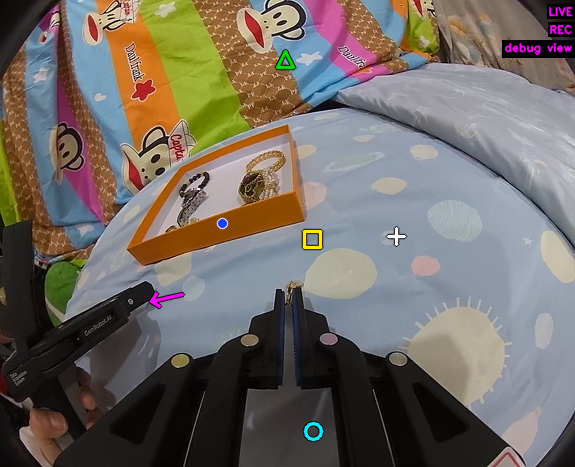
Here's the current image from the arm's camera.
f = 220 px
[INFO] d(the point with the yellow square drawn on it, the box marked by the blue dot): 8.0 cm
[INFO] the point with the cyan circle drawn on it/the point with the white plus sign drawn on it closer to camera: The point with the cyan circle drawn on it
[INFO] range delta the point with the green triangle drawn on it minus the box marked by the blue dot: 22.6 cm
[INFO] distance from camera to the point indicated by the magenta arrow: 18.5 cm
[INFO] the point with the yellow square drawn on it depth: 17.3 cm
